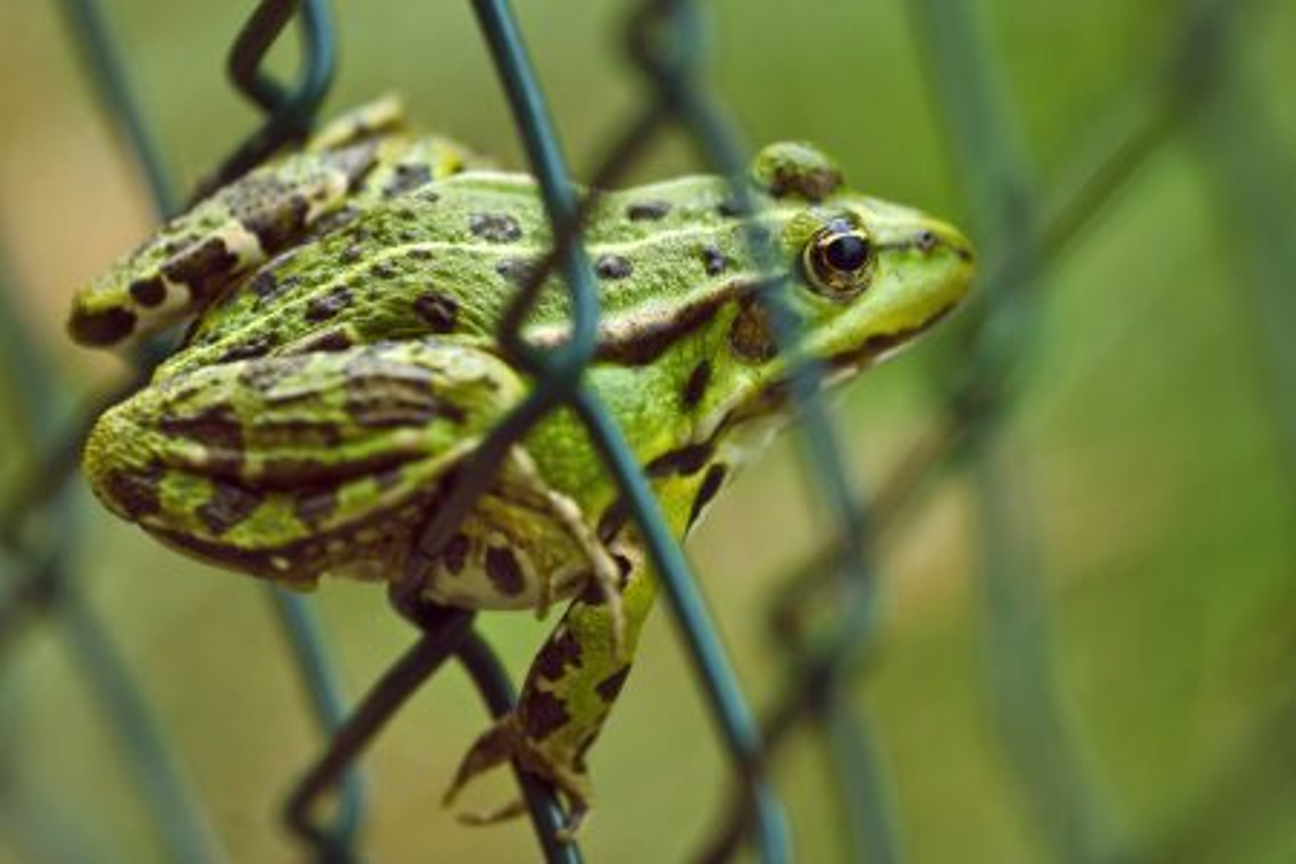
Quick one: the green frog nearer the lens than the point at (799,626)?
=> yep
For this image, determine the depth of the point at (231,338). Measure in cm. Round it. Digits only.
=> 14
Estimate the camera's range to the point at (243,240). Measure in cm. Round it. Digits only.
=> 15
Estimate the distance from the camera to the point at (390,133). Measure in cm. Round it. Digits only.
=> 16
What distance separates the green frog at (424,378) from the point at (390,133) (cm)? Round it. Digits only.
=> 4
